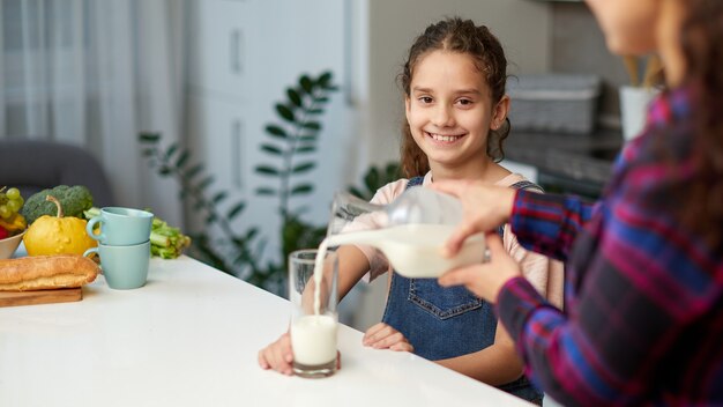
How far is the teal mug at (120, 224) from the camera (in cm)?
186.1
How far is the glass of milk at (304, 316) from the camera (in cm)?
144.0
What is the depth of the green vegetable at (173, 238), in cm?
209.0
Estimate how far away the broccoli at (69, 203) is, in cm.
206.2
